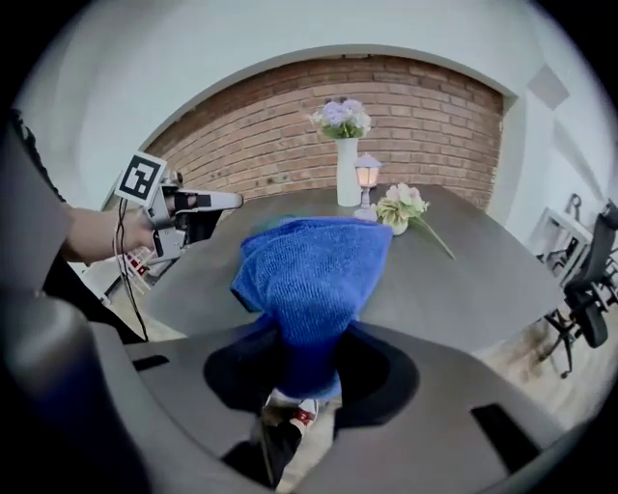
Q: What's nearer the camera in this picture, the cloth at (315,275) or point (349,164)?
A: cloth at (315,275)
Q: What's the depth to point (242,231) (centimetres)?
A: 51.2
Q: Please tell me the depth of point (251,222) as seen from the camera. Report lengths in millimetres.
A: 562
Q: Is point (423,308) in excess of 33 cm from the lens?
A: No.
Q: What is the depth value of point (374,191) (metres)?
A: 0.636
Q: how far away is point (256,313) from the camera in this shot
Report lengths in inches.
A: 9.1
